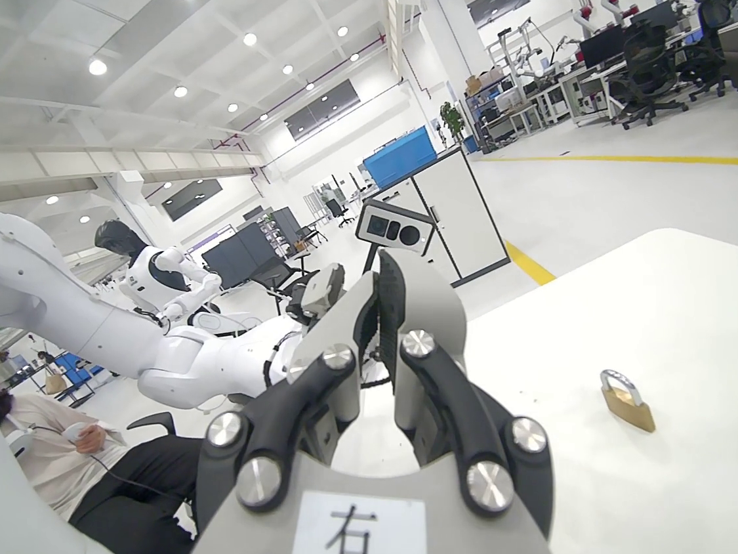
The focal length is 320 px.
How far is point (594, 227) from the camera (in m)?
2.123
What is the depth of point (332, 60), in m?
6.323
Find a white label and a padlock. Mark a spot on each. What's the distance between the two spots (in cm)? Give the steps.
White label: pixel (381, 522), depth ≈ 5.7 cm
Padlock: pixel (626, 404), depth ≈ 27.8 cm
Gap across the image ≈ 24.3 cm
Depth gap = 27.8 - 5.7 = 22.1 cm
Total distance = sqrt(gap across the image^2 + depth gap^2) = sqrt(24.3^2 + 22.1^2) = 32.8 cm
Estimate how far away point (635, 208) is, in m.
2.043
